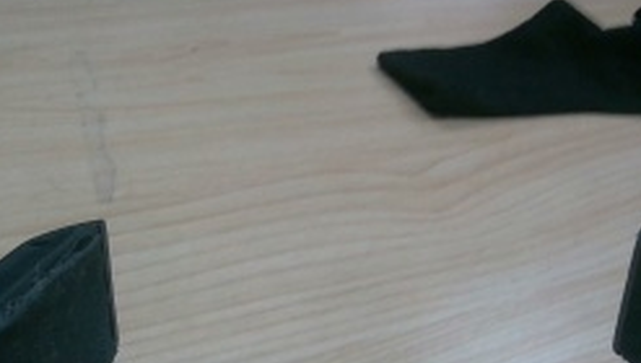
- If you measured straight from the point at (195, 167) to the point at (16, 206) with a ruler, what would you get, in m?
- 0.068 m
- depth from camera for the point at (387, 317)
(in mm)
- 169 mm
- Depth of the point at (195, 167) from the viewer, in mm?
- 234 mm
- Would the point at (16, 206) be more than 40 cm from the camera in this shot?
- no
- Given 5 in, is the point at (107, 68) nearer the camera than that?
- no
